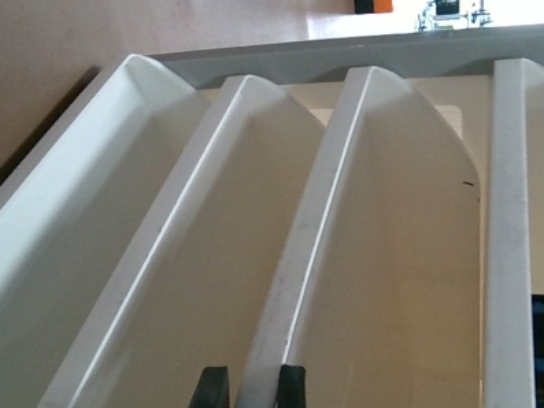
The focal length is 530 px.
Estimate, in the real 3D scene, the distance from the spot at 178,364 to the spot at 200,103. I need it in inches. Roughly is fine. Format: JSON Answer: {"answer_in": 6}
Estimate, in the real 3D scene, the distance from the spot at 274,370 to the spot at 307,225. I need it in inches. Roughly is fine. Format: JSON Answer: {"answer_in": 2}
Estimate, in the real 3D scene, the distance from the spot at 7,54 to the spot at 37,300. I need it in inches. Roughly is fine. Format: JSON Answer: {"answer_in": 4}
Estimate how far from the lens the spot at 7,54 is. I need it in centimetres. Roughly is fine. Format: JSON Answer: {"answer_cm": 24}
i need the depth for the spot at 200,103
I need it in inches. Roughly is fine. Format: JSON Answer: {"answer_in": 12}
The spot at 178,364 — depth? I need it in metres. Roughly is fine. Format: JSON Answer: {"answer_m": 0.21}
